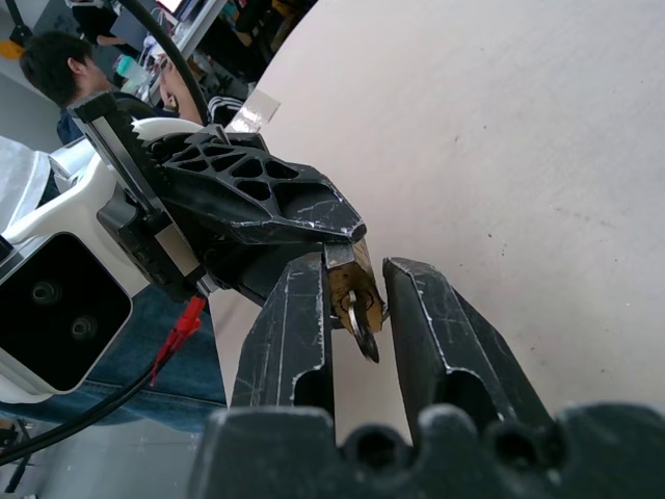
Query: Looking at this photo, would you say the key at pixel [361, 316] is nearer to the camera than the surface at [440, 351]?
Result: nope
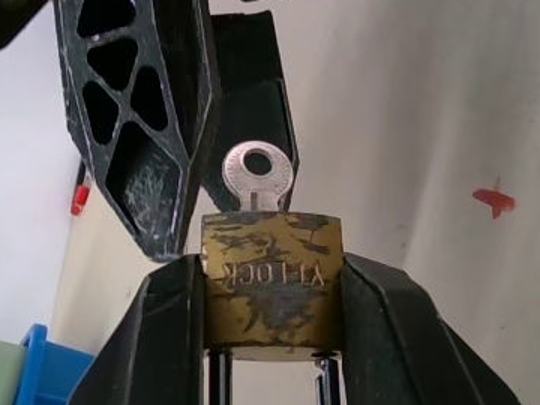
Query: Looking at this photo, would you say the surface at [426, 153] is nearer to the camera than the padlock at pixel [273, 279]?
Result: nope
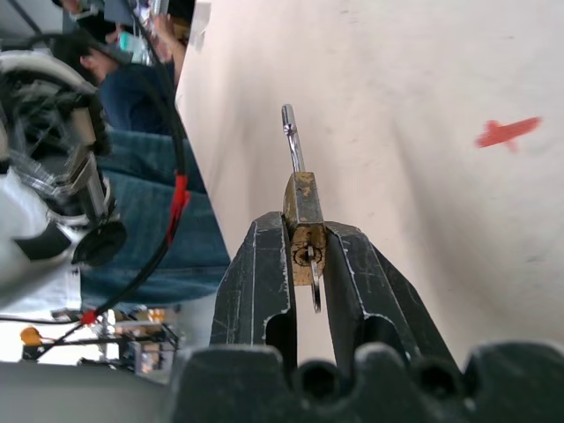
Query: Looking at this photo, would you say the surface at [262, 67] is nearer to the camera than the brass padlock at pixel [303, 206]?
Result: nope
